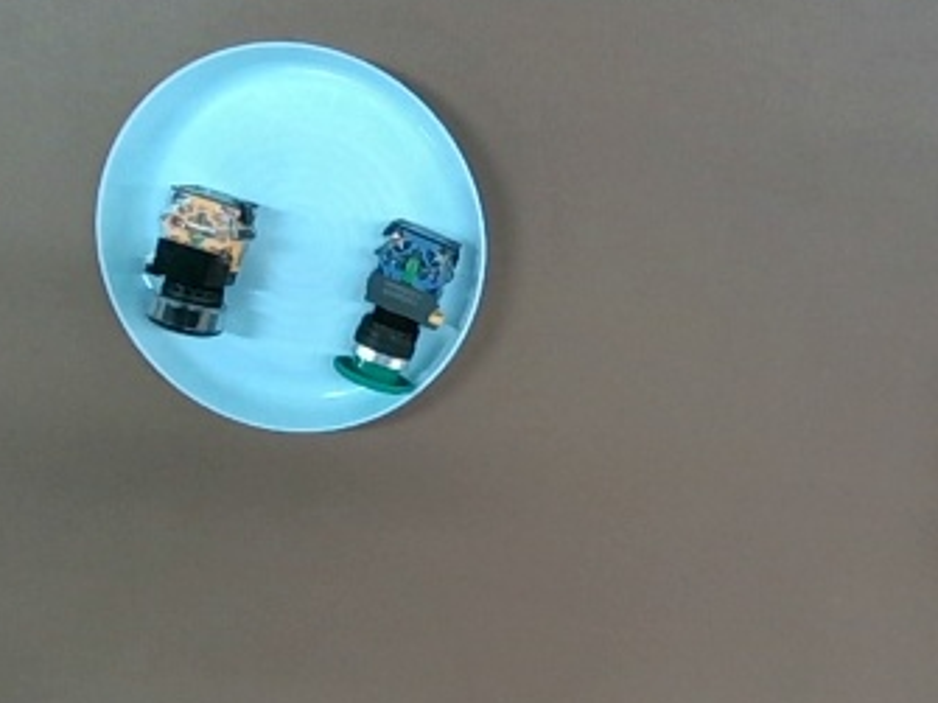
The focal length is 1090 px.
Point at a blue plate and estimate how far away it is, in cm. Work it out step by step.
Position in the image: (301, 130)
Edge pixels: (96, 236), (483, 236)
Size in the image = 483 - 96 = 387 px
Physical size ~ 18.4 cm
Depth = focal length * physical size / size in the image = 1090 * 18.4 / 387 = 51.8 cm
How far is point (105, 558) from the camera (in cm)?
56.7
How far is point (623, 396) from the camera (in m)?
0.544
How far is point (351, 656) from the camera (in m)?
0.578
